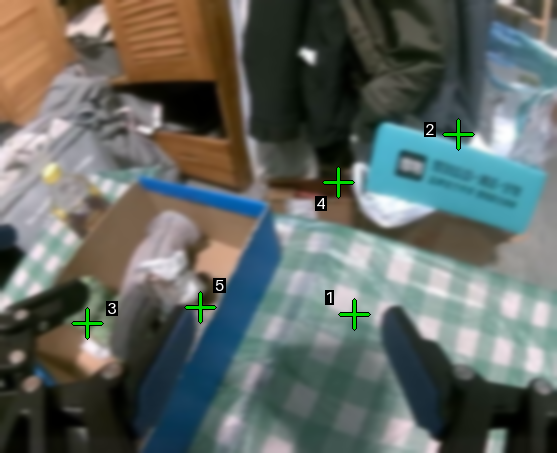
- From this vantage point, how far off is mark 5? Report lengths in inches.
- 12.7 inches
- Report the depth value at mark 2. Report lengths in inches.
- 17.9 inches
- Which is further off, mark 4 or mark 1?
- Mark 4
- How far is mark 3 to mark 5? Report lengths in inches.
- 7.3 inches
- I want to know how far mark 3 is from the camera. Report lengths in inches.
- 13.6 inches
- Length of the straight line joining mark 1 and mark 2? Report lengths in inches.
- 14.7 inches
